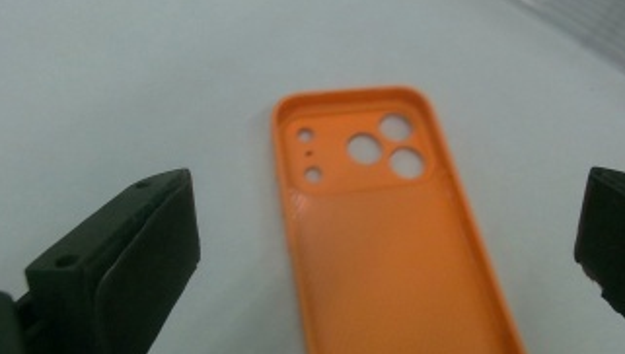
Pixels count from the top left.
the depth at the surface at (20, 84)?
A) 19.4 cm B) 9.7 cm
A)
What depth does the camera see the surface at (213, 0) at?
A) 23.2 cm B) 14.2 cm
A)
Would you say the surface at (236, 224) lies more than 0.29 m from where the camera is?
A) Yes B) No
B)
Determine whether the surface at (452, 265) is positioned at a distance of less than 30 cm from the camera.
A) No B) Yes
B)
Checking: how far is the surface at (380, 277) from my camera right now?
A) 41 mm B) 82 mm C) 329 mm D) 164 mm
D)
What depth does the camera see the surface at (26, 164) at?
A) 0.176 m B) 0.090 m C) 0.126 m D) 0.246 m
A)
